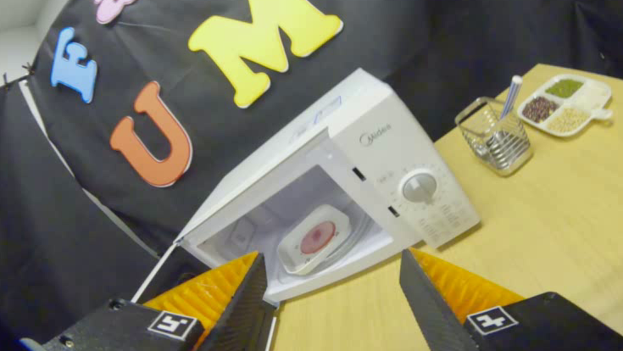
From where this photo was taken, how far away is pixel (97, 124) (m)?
Approximately 0.689m
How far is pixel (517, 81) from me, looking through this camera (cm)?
Approximately 25.5cm
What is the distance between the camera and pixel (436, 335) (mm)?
Approximately 81mm
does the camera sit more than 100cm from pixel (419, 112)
No
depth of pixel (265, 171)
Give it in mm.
Approximately 349mm
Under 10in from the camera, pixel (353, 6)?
No
